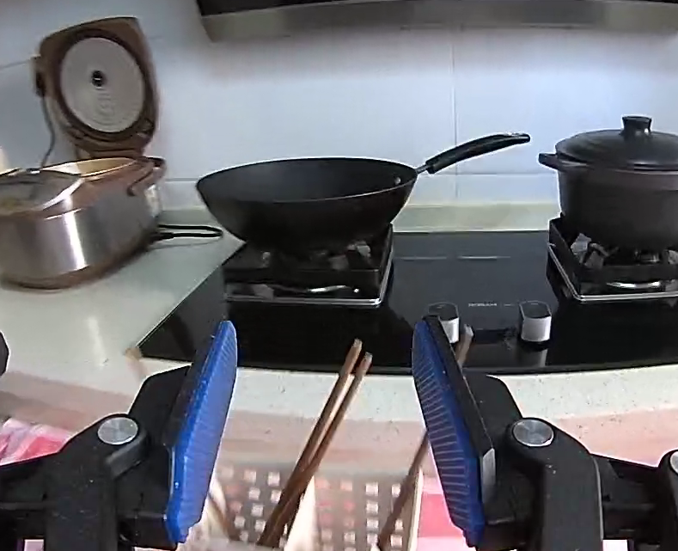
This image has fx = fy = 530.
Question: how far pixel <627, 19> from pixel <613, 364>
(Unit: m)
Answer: 0.599 m.

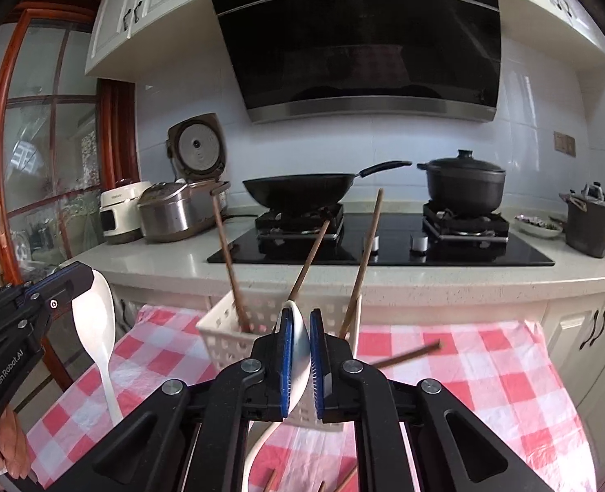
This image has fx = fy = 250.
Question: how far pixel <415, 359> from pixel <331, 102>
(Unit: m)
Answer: 0.776 m.

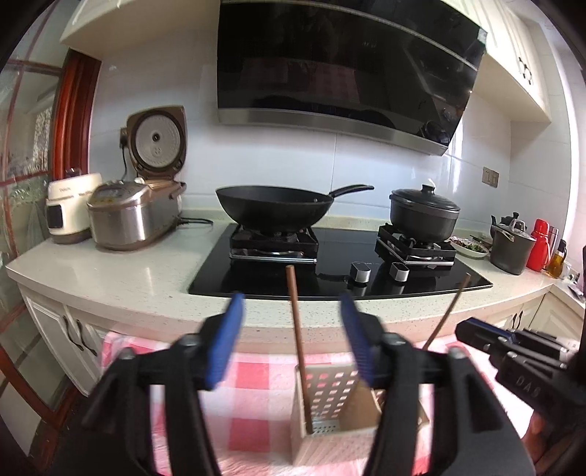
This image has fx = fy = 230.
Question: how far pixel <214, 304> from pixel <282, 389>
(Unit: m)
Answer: 0.186 m.

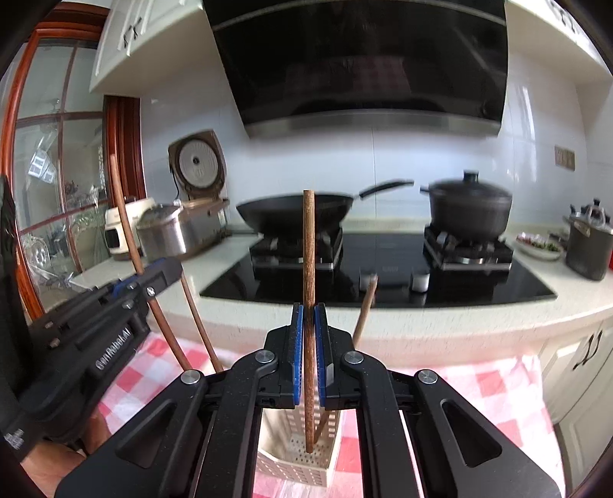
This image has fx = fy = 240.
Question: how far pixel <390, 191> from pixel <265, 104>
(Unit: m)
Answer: 0.528 m.

